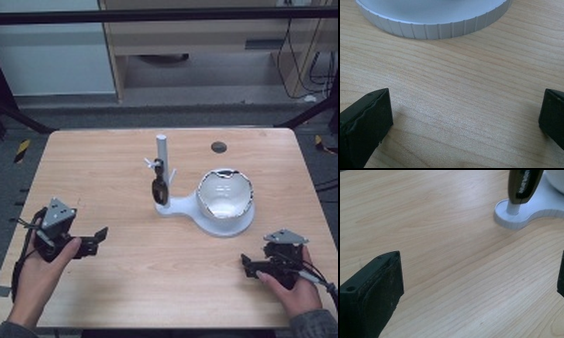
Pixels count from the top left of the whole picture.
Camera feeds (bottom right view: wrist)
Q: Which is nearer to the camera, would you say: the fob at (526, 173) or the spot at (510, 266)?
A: fob at (526, 173)
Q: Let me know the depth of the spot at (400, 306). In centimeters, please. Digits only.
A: 21.9
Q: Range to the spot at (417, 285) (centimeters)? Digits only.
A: 23.4
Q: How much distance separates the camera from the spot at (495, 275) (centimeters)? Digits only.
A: 23.7
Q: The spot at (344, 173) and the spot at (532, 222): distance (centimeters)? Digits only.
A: 39.9
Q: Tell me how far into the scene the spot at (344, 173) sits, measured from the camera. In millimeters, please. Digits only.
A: 396
